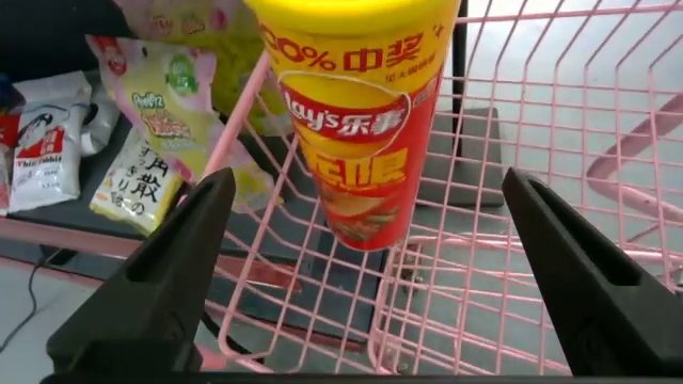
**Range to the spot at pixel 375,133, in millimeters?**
129 mm

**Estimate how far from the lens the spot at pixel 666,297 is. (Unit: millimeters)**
72 mm

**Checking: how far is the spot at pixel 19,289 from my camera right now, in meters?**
1.101 m

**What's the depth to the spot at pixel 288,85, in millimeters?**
118 mm

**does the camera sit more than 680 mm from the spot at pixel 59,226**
No

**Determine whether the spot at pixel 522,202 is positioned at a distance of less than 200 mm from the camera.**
Yes

